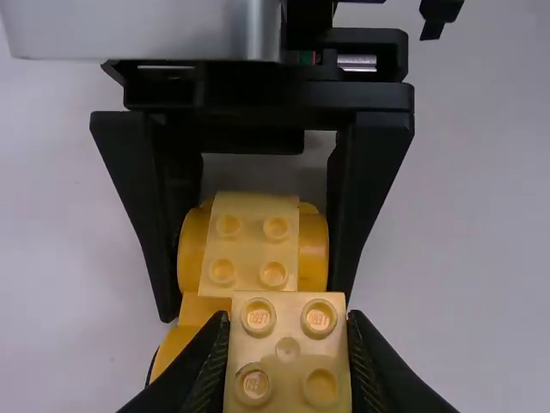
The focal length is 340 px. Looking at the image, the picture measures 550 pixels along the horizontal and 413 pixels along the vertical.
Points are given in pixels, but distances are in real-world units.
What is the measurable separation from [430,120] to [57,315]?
21.6 centimetres

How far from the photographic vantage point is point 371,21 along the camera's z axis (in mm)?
247

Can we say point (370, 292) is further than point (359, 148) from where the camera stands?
Yes

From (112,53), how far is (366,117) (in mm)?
73

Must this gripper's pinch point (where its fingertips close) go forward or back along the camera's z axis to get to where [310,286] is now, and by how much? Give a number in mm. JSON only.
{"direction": "forward", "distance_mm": 26}

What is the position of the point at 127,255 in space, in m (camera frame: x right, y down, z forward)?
(-0.071, 0.021, 0.154)

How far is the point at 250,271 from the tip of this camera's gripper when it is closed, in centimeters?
2.4

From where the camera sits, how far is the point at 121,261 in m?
0.15

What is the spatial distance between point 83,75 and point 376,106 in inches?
7.77

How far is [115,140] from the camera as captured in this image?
0.11 metres

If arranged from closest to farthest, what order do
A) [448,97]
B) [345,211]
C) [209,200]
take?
1. [345,211]
2. [209,200]
3. [448,97]

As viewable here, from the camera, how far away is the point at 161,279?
125 millimetres

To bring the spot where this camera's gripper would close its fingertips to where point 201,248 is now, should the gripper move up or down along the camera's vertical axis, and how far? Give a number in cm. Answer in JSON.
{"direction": "up", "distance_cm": 2.1}

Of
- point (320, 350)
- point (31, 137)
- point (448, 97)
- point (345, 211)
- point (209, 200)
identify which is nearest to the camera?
point (320, 350)

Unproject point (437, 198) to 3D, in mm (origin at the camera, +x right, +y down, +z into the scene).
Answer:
(80, -6, 173)

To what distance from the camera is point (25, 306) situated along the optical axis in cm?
14.1

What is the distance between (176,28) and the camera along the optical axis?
5.0 cm

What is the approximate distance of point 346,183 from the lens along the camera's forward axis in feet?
0.36

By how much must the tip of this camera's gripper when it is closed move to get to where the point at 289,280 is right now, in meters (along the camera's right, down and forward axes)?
(0.002, -0.011, 0.016)

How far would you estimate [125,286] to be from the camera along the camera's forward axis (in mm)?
146

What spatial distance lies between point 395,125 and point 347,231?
0.04 metres

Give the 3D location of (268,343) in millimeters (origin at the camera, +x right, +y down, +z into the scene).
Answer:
(-4, 35, 88)

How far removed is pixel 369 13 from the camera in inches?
9.92

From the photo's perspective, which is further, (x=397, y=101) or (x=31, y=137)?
(x=31, y=137)

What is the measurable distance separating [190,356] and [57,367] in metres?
0.10
